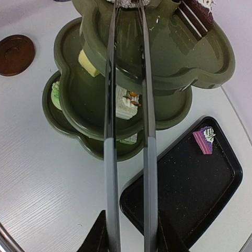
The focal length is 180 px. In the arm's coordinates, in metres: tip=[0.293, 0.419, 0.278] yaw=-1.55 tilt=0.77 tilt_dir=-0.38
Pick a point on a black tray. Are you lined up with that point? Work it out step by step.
Black tray: at (180, 194)
Where the gripper would land if it went straight down: (85, 183)
Error right in the image: about 0.226 m
Error up in the image: about -0.040 m
Image right, in the arm's axes = (cos(yaw), sin(yaw)) = (cos(-1.55), sin(-1.55)) = (0.021, -1.000)
Image up, in the arm's axes = (-sin(yaw), cos(yaw)) = (1.000, 0.021)
Move = error right * image right + error up * image up = 0.226 * (0.021, -1.000) + (-0.040) * (1.000, 0.021) = (-0.035, -0.227) m
Goal = tip + move = (0.293, 0.419) + (-0.035, -0.227) = (0.258, 0.192) m
Distance to move = sqrt((-0.035)^2 + (-0.227)^2) = 0.230 m
Lined up (within 0.02 m)? 0.230 >= 0.02, so no
